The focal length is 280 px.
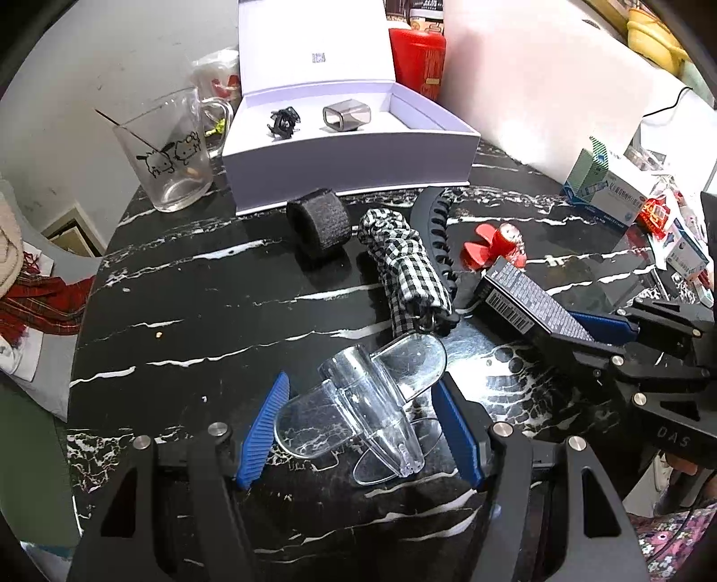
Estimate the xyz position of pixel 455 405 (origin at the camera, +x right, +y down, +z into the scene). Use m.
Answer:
(0.035, 0.037, 0.090)

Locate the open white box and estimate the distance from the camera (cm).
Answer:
[353, 156], 19.8 cm

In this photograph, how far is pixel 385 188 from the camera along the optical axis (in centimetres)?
23.1

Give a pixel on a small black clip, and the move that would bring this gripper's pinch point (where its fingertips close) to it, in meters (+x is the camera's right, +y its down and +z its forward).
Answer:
[282, 120], offset (-0.090, -0.254, 0.139)

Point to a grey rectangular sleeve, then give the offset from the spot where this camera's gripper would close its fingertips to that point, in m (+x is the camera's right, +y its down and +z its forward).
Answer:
(347, 117), offset (-0.012, -0.256, 0.143)

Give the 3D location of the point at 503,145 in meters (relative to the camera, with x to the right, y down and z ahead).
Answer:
(0.209, -0.227, 0.307)

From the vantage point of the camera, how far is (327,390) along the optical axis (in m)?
0.100

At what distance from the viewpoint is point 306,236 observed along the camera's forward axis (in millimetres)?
173

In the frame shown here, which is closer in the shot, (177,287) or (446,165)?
(177,287)

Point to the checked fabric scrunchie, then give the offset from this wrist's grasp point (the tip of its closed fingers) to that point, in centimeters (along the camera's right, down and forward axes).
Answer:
(408, 273), offset (2.6, -5.0, 0.7)

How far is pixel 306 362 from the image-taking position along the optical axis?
0.146 m

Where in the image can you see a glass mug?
(170,151)

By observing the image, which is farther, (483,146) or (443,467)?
(483,146)

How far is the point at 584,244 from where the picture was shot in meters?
0.214

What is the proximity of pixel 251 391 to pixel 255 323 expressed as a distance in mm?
42

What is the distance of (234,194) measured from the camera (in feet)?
0.639

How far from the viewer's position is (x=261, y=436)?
0.260 feet

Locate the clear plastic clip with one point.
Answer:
[363,398]

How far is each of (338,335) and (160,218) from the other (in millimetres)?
226

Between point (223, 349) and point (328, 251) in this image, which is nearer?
point (223, 349)

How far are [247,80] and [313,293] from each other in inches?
13.53

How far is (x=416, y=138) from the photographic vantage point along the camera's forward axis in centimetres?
19.3

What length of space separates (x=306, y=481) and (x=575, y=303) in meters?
0.228
